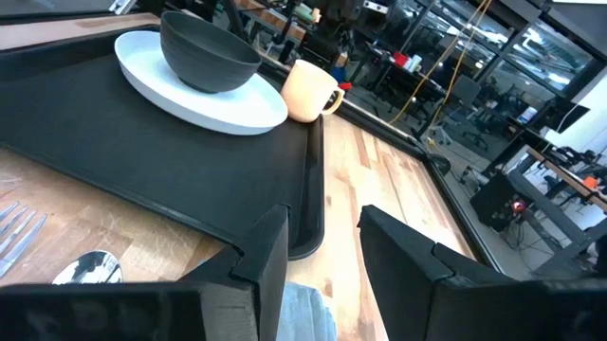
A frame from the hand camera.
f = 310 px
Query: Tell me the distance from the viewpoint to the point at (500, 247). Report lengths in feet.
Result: 9.8 ft
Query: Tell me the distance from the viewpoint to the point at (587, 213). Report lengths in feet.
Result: 8.9 ft
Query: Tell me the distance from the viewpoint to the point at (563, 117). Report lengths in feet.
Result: 10.9 ft
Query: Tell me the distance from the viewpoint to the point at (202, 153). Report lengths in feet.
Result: 1.2 ft
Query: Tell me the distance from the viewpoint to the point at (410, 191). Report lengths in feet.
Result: 1.9 ft
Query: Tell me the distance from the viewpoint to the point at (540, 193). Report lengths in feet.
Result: 10.1 ft
